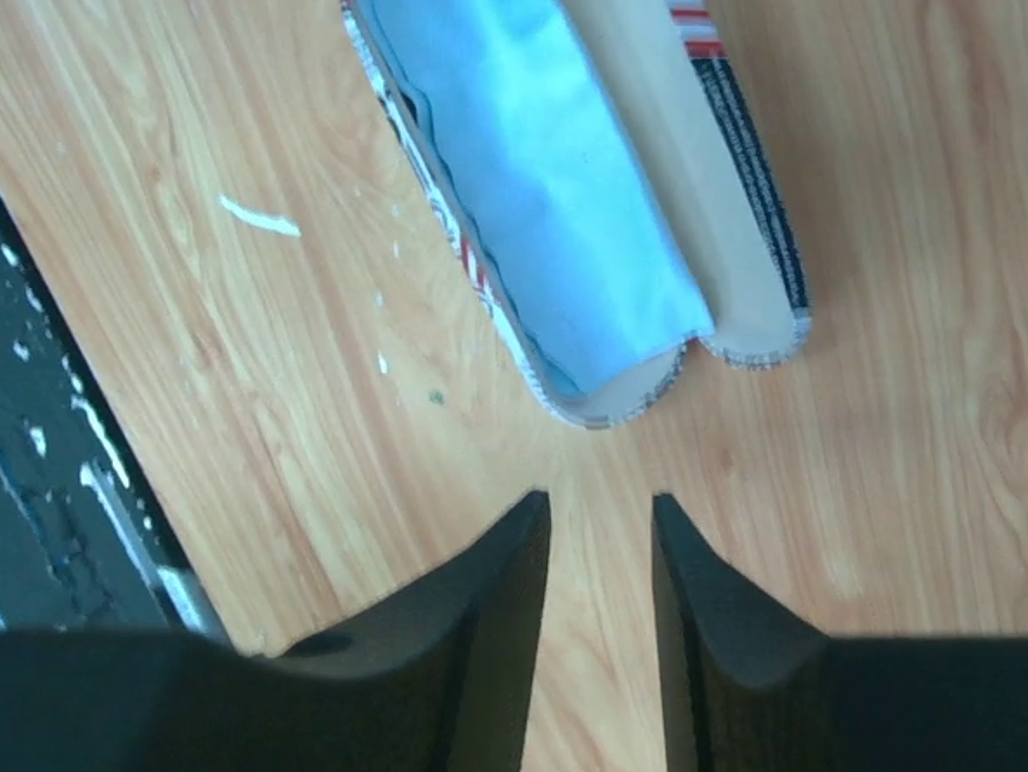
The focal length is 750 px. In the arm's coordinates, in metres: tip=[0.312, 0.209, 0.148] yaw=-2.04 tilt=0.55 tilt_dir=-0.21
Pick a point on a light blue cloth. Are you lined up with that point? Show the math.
Light blue cloth: at (487, 58)
Spot straight below the gripper: (662, 354)
Gap right in the image ≈ -0.056 m
Gap up in the image ≈ 0.095 m
Image right, in the arm's axes = (cos(yaw), sin(yaw)) = (cos(-2.04), sin(-2.04)) = (-0.452, -0.892)
Image up, in the arm's axes = (-sin(yaw), cos(yaw)) = (0.892, -0.452)
Move = gap right * image right + gap up * image up = -0.056 * (-0.452, -0.892) + 0.095 * (0.892, -0.452) = (0.110, 0.007) m
Target = tip + move = (0.312, 0.209) + (0.110, 0.007) = (0.422, 0.216) m
Distance to move = sqrt(0.110^2 + 0.007^2) = 0.110 m
Lined up (within 0.02 m)? 0.110 >= 0.02, so no
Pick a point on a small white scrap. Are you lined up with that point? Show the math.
Small white scrap: at (273, 222)
Spot straight below the gripper: (662, 354)
Gap right in the image ≈ -0.153 m
Gap up in the image ≈ 0.041 m
Image right, in the arm's axes = (cos(yaw), sin(yaw)) = (cos(-2.04), sin(-2.04)) = (-0.452, -0.892)
Image up, in the arm's axes = (-sin(yaw), cos(yaw)) = (0.892, -0.452)
Move = gap right * image right + gap up * image up = -0.153 * (-0.452, -0.892) + 0.041 * (0.892, -0.452) = (0.106, 0.118) m
Target = tip + move = (0.312, 0.209) + (0.106, 0.118) = (0.418, 0.327) m
Distance to move = sqrt(0.106^2 + 0.118^2) = 0.159 m
Lined up (within 0.02 m)? 0.159 >= 0.02, so no
